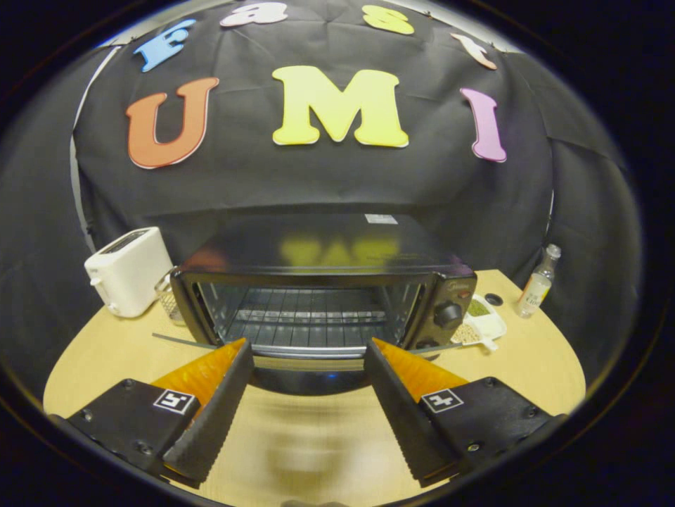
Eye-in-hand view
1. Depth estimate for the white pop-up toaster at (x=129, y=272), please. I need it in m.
0.312
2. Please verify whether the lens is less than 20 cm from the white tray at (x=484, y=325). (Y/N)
N
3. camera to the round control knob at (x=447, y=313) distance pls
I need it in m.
0.220
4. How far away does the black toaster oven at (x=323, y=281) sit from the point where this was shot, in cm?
20.3
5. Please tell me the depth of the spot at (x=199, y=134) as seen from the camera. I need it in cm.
43.4
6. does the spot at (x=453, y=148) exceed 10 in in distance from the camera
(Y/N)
Y
